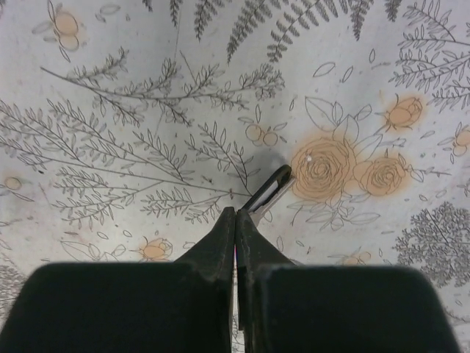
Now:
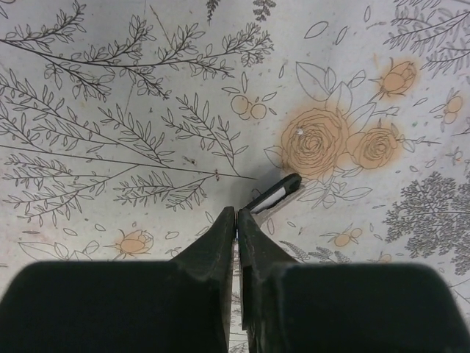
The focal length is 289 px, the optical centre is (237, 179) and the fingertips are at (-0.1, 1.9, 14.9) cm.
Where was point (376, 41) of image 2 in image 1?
[381, 79]
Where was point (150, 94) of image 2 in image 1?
[176, 122]
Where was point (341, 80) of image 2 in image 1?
[347, 113]
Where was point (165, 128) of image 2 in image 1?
[187, 151]
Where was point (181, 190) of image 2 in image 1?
[198, 205]
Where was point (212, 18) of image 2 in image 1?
[231, 60]
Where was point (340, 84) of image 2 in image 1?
[347, 117]
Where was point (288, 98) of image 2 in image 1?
[297, 128]
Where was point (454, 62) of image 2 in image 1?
[461, 98]
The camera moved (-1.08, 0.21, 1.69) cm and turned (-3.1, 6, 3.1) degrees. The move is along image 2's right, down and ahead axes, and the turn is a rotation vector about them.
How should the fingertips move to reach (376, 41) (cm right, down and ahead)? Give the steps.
In image 1: (381, 79)
Lens distortion: small
Without the rotation = (381, 79) rotated by (3.1, -6, -3.1) degrees = (342, 59)
Shift in x = 342 - 376 = -34 px
Pixels from centre = 342 - 237 = 105 px
Depth = (focal length × move right - pixels from centre × move ahead) / shift = (289 × (-1.08) - 105 × 1.69) / (-34) = (-312.12 - 177.45) / (-34) = -489.57 / (-34) = 14.4 cm
Right of the camera = (x - centre x) × depth / focal length = (376 - 237) × 14.4 / 289 = 6.9 cm
Down from the camera = (y - centre y) × depth / focal length = (41 - 179) × 14.4 / 289 = -6.9 cm
From the fingertips = (right, down, depth) - fingertips = (6.9, -6.9, 14.4) - (-0.1, 1.9, 14.9) = (7.0, -8.8, -0.5) cm
Would the fingertips close on that exact spot? no
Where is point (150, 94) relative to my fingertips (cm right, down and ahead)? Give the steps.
In image 1: (176, 122)
Lens distortion: small
Without the rotation = (176, 122) rotated by (3.1, -6, -3.1) degrees = (139, 108)
Shift in y = 108 - 94 = 14 px
Pixels from centre = 108 - 179 = -71 px
Depth = (focal length × move down - pixels from centre × move ahead) / shift = (289 × 0.21 - (-71) × 1.69) / 14 = (60.69 - (-119.99)) / 14 = 180.68 / 14 = 12.9 cm
Right of the camera = (x - centre x) × depth / focal length = (150 - 237) × 12.9 / 289 = -3.9 cm
Down from the camera = (y - centre y) × depth / focal length = (94 - 179) × 12.9 / 289 = -3.8 cm
From the fingertips = (right, down, depth) - fingertips = (-3.9, -3.8, 12.9) - (-0.1, 1.9, 14.9) = (-3.8, -5.7, -2.0) cm
Would the fingertips close on that exact spot? no
